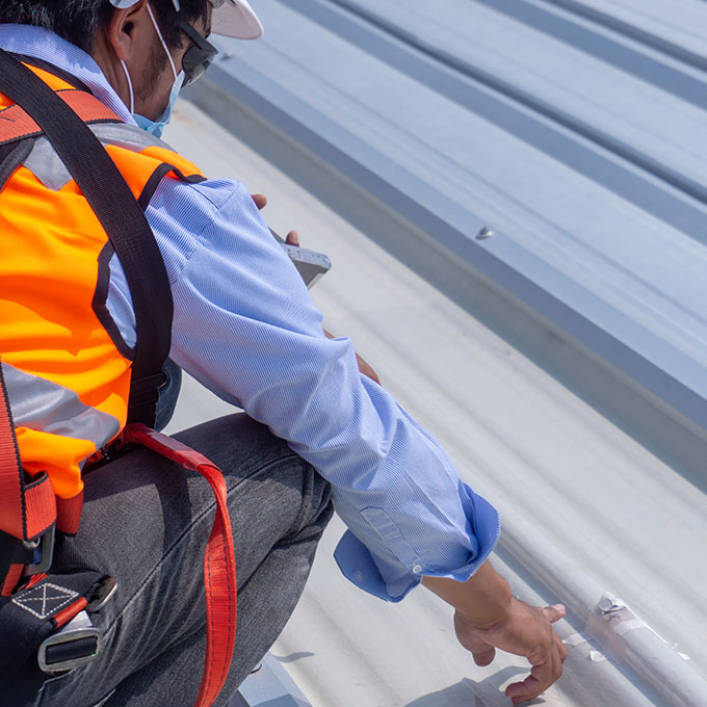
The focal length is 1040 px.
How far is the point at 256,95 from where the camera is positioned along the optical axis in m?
2.95

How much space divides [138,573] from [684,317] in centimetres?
144

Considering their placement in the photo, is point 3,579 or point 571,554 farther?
point 571,554

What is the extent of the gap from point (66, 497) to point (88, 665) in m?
0.20

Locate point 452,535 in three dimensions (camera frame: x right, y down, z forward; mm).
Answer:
(126, 232, 1315)

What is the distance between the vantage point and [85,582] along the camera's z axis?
3.58 feet

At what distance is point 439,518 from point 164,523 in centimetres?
35

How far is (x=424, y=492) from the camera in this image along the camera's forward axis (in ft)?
4.22

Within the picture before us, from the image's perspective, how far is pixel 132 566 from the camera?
3.70 feet

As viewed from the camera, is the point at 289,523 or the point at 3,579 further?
the point at 289,523

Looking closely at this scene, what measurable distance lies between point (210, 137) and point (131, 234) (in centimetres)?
202

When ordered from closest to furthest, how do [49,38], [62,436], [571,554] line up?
[62,436] < [49,38] < [571,554]

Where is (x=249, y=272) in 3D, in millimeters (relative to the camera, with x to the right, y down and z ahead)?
(-112, -86, 1107)

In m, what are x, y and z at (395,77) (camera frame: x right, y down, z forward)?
(0.12, -0.80, 3.00)

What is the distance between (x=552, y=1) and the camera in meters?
3.26

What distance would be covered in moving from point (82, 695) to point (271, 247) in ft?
1.74

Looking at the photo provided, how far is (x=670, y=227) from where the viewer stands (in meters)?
2.43

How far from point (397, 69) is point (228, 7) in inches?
56.0

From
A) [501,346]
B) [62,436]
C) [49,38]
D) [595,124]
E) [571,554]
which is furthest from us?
[595,124]

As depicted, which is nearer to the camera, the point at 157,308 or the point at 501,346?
the point at 157,308

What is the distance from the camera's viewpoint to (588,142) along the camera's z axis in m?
2.70

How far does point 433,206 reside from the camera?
8.22ft

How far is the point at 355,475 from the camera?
1.26m
